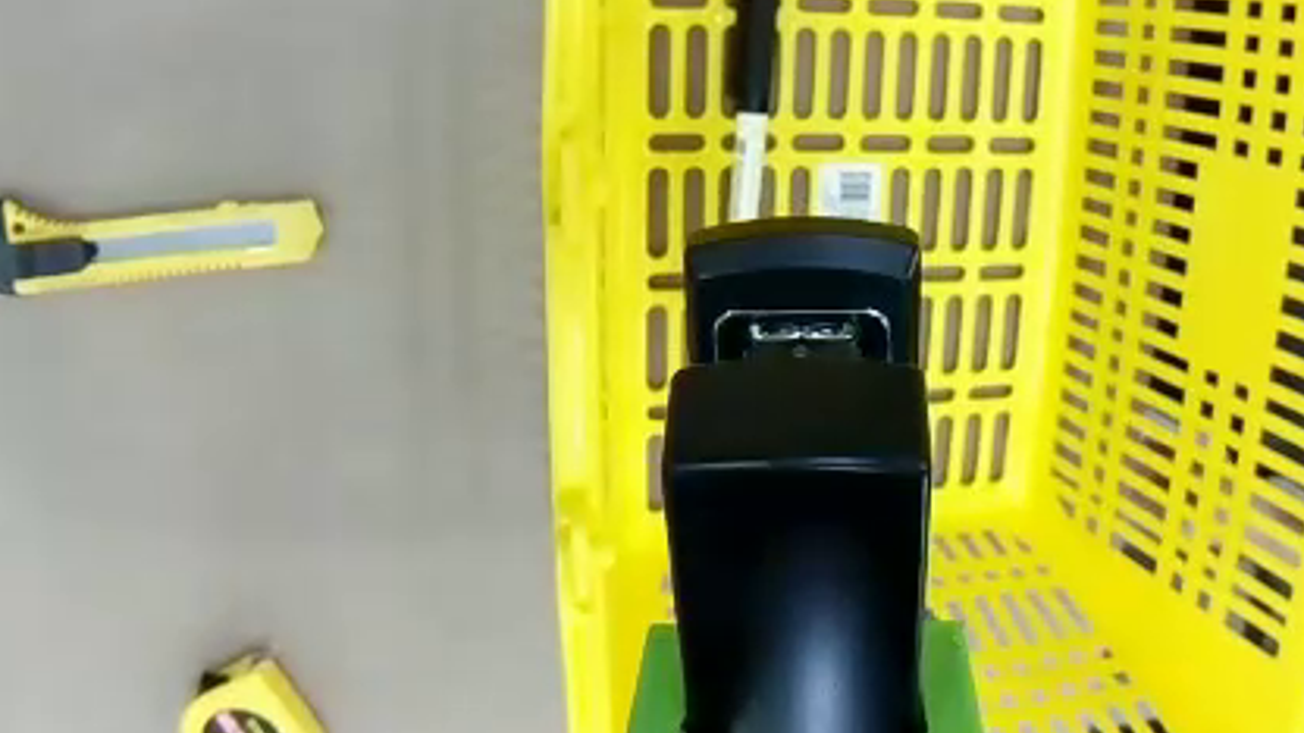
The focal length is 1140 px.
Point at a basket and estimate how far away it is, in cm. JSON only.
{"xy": [597, 195], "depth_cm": 23.6}
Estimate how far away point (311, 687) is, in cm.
44.8
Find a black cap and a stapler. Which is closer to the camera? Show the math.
Black cap: pixel (753, 86), depth ≈ 40.7 cm
Stapler: pixel (794, 606), depth ≈ 11.1 cm
Compare the depths: 11.1 < 40.7
Closer to the camera: stapler
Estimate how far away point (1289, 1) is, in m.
0.338
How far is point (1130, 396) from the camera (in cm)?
43.5
